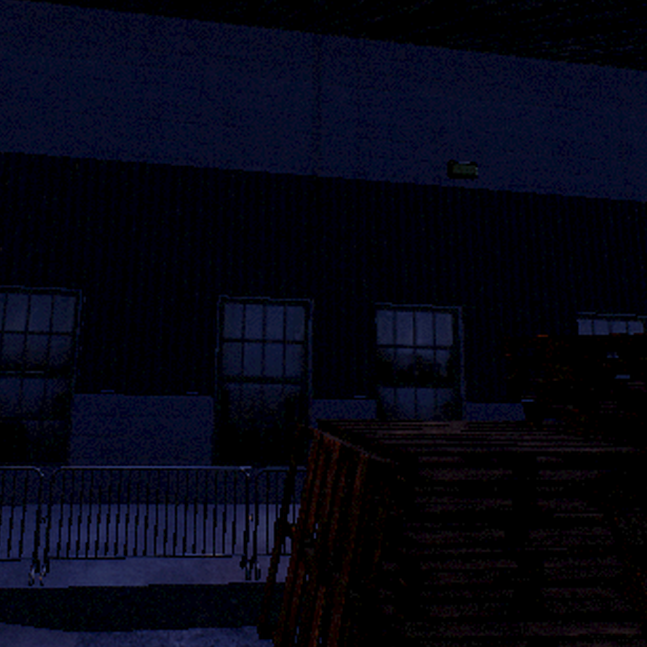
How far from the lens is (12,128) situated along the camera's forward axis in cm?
832

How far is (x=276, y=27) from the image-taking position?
942 cm

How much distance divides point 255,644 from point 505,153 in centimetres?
843

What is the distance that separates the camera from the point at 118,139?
8781 mm

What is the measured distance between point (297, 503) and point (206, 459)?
1.50 meters

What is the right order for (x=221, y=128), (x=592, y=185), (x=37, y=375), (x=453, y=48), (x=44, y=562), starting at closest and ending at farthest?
(x=44, y=562) → (x=37, y=375) → (x=221, y=128) → (x=453, y=48) → (x=592, y=185)

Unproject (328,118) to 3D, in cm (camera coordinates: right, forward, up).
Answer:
(7, 979, 344)

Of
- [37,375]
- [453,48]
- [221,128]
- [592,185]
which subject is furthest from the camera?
[592,185]

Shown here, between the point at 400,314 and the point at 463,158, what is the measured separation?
2.90 meters

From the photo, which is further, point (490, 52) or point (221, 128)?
point (490, 52)

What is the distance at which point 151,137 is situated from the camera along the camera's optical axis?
8927 millimetres

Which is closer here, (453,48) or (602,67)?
(453,48)

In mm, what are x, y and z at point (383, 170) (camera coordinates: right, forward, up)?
(963, 10037, 2607)

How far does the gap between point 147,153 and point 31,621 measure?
20.5ft

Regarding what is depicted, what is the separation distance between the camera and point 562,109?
11.1m

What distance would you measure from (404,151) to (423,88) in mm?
1215

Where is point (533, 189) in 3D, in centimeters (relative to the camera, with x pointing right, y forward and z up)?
(355, 1082, 241)

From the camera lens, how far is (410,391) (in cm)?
1018

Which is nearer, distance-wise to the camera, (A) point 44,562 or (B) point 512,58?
(A) point 44,562

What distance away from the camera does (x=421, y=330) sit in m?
10.3

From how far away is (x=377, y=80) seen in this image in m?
10.1

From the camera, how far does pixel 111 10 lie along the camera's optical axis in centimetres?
879

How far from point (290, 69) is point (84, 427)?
6.45m
